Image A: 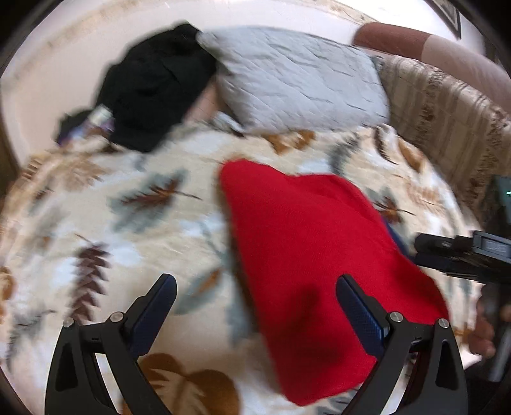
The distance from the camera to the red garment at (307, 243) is 16.3 centimeters.
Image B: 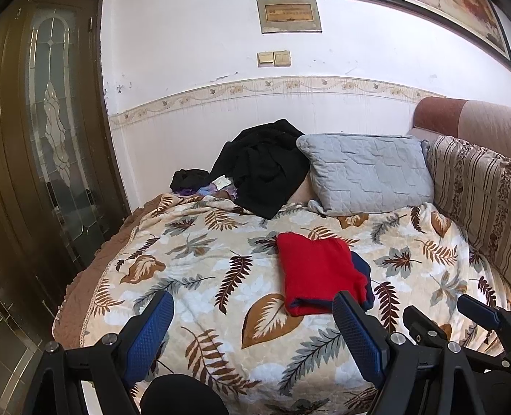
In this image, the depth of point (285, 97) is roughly 106.6 centimeters.
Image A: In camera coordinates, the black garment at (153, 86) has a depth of 35.5 centimeters.
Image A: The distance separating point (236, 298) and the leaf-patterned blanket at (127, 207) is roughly 21.8 centimeters.
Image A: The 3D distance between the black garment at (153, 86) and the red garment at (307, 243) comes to 49.8 centimeters.
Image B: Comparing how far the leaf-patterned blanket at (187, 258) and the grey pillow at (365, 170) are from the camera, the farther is the grey pillow.
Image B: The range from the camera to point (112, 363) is 5.5 centimeters.
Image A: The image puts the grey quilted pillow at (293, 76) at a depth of 37.5 centimeters.
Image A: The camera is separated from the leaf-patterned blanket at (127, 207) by 26.0 centimeters.
